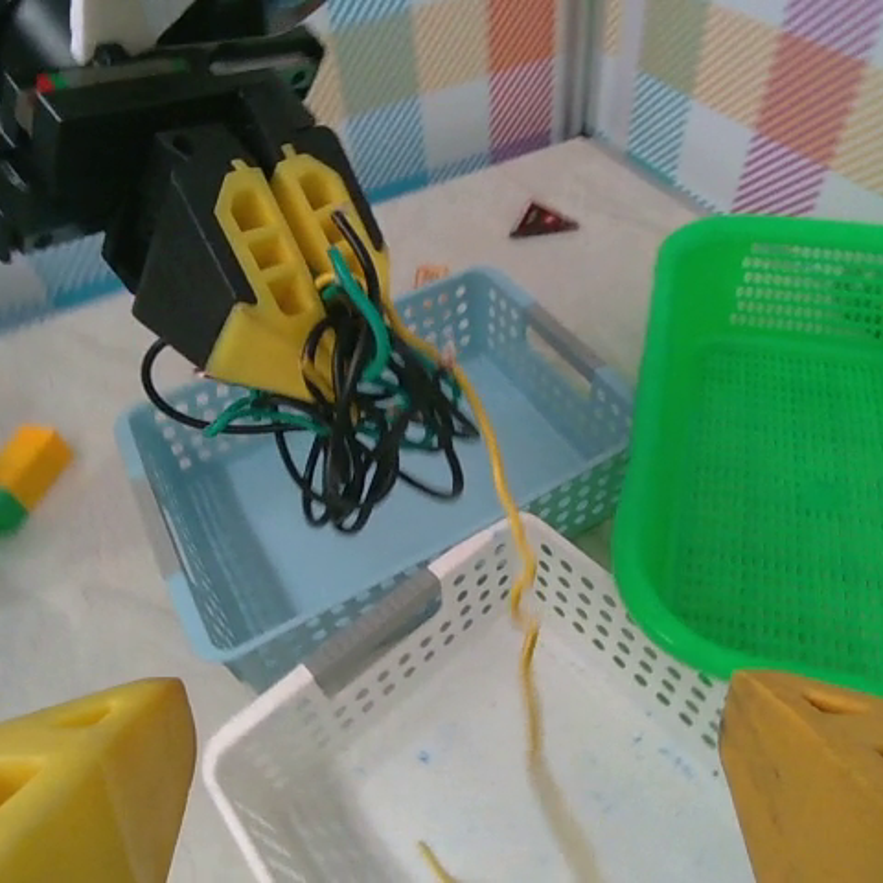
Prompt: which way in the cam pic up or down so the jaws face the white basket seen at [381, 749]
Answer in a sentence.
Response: From the wrist cam's viewpoint, getting the tool on the white basket seen at [381, 749] means going down.

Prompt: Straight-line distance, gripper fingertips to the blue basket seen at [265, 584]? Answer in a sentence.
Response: Right now, the blue basket seen at [265, 584] is 40.3 cm from the gripper tips.

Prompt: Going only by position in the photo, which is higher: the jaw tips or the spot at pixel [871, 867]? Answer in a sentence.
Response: The jaw tips are higher in the photo.

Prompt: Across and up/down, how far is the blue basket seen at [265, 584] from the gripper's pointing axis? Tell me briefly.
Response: Go 12.0 cm to the left and 21.9 cm down.

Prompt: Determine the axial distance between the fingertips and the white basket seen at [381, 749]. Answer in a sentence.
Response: Along where the gripper points, the separation between its tips and the white basket seen at [381, 749] is 21.6 cm.

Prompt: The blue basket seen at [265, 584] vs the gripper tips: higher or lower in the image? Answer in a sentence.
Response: In the image, the blue basket seen at [265, 584] appears higher than the gripper tips.

